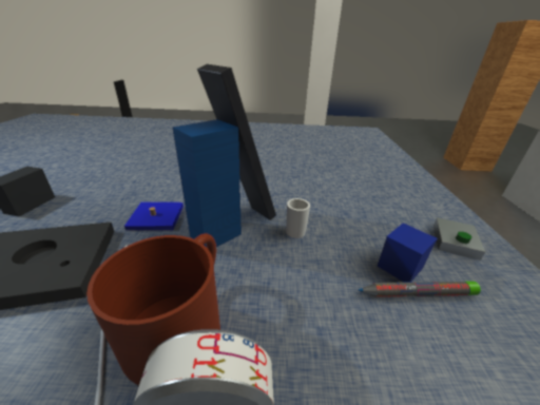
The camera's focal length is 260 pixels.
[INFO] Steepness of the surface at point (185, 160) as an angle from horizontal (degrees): 90
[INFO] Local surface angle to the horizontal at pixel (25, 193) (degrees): 90
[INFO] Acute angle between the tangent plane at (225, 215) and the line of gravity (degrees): 0
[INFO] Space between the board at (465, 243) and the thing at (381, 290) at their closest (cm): 6.1
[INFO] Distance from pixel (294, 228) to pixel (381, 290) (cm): 13.3
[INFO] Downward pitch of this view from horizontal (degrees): 31
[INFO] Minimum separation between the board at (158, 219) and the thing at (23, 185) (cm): 15.6
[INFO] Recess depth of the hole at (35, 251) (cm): 1.2
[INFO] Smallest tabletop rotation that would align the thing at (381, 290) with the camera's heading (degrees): 86
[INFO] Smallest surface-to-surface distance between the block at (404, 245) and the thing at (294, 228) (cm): 10.2
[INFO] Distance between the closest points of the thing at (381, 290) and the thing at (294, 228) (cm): 11.1
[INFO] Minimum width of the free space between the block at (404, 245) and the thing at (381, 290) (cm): 0.4
